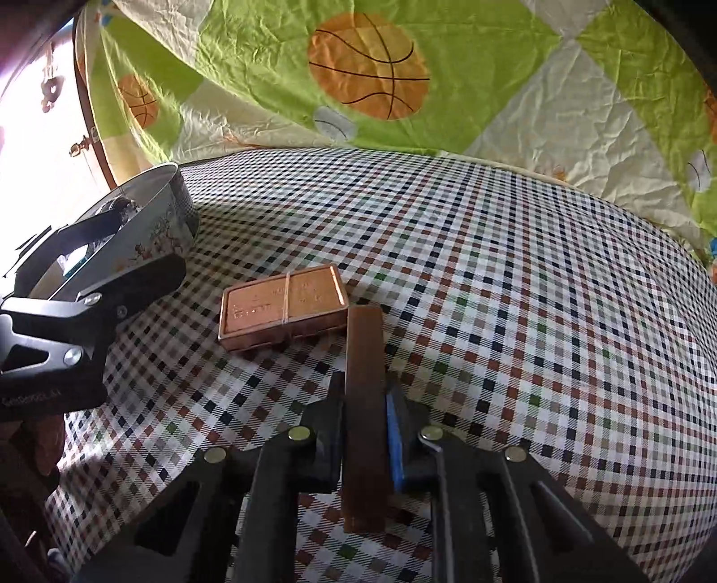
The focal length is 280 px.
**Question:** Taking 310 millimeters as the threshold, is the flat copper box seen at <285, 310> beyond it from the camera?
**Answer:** No.

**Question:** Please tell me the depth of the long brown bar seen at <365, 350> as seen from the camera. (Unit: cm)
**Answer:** 11.6 centimeters.

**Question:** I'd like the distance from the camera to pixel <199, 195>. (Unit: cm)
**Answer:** 31.3 centimeters.

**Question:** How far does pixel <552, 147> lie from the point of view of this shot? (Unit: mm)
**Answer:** 240 millimeters.

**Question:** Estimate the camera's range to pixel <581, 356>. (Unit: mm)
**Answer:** 128 millimeters.

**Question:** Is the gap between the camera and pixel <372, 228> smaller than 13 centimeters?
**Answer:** No.

